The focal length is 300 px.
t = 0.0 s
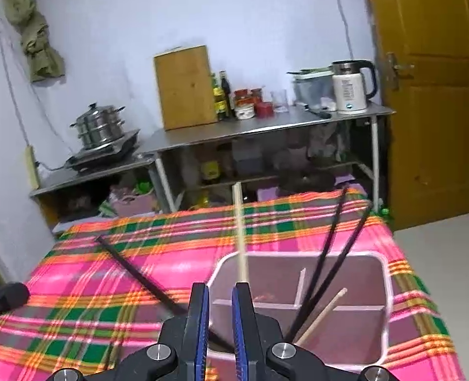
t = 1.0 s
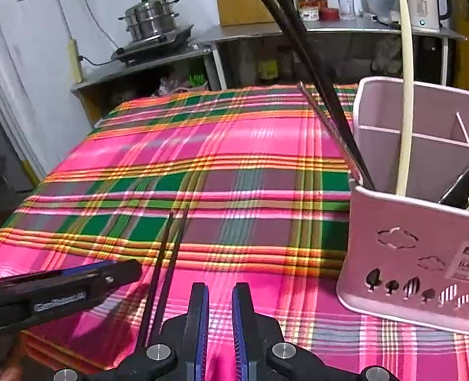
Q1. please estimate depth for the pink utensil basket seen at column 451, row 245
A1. 0.4 ft.

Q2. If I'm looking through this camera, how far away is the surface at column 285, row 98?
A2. 1.7 ft.

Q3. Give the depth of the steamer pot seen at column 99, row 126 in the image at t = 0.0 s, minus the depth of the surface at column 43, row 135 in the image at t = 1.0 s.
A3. 0.6 ft.

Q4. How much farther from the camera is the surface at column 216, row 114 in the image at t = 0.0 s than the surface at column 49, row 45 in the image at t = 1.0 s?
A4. 1.6 ft.

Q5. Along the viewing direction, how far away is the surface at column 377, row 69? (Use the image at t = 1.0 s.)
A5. 4.3 ft.

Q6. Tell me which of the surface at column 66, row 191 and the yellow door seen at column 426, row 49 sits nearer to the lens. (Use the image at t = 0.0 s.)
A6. The yellow door seen at column 426, row 49.

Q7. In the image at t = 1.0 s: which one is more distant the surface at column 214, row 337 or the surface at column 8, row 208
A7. The surface at column 8, row 208.

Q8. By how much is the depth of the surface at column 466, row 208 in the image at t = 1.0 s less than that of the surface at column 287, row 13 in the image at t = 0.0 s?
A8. 4.3 ft.

